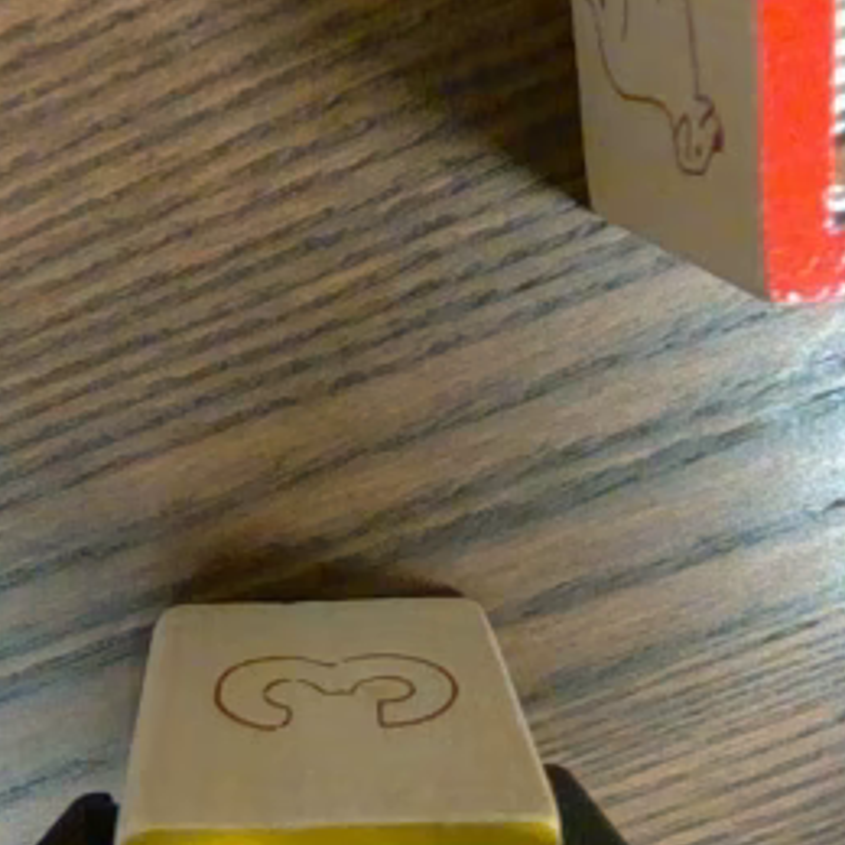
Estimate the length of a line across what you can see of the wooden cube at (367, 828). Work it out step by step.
Physical size ≈ 2.9 cm
Edges: (118, 828), (557, 828)
Size in pixels = 557 - 118 = 439 px
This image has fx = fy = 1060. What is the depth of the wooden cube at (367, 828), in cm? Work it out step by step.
Distance = focal length * physical size / size in pixels = 1060 * 2.9 / 439 = 7.0 cm
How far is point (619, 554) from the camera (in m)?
0.097
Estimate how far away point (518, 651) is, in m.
0.101
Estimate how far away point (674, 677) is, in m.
0.102
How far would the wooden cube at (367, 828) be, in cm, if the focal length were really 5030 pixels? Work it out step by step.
Distance = focal length * physical size / size in pixels = 5030 * 2.9 / 439 = 33.2 cm
